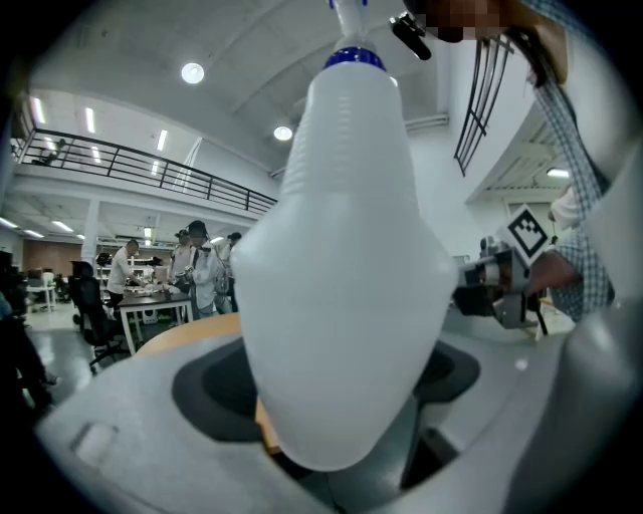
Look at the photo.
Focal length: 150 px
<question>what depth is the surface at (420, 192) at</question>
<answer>Estimated at 8.8ft.</answer>
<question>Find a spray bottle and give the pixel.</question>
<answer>(342, 280)</answer>
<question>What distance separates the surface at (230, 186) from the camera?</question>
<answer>The camera is 10.4ft from the surface at (230, 186).</answer>
